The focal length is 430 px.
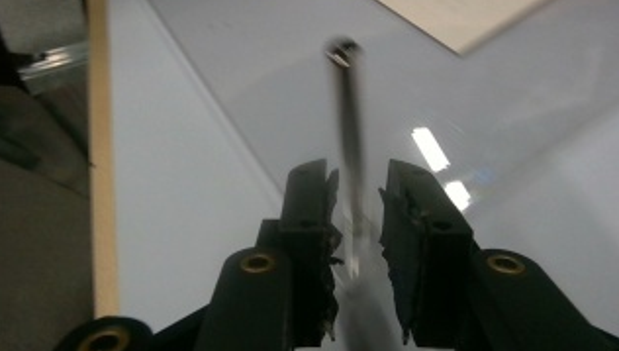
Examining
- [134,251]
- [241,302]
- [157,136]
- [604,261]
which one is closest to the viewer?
[241,302]

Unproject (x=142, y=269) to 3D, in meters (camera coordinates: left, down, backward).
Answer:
(0.054, 0.031, -0.138)

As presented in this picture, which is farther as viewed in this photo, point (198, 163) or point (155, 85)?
point (155, 85)

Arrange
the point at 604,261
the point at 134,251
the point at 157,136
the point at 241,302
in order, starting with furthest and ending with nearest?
the point at 157,136
the point at 134,251
the point at 604,261
the point at 241,302

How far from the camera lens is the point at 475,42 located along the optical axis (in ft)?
0.578

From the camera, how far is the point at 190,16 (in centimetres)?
20.9

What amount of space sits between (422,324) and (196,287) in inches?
3.10

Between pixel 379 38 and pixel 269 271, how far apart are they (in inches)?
5.58

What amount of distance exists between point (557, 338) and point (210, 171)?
0.125 meters

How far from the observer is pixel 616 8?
0.177 metres

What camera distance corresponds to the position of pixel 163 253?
5.52 inches

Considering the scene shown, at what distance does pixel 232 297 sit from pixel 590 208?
0.119 m

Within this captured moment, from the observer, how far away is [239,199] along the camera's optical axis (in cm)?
14.8

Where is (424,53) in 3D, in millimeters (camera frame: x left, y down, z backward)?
(-48, -50, -176)

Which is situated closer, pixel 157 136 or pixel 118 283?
pixel 118 283

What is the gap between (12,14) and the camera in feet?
4.376

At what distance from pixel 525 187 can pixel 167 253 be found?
4.70 inches

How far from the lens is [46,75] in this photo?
115.9 cm

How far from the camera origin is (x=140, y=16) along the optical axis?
0.704 feet

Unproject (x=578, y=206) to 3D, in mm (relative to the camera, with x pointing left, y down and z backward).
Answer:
(-84, 10, -131)

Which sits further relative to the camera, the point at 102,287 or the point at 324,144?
the point at 324,144

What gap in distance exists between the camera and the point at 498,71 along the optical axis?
166mm

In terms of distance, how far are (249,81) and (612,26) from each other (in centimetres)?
15.1
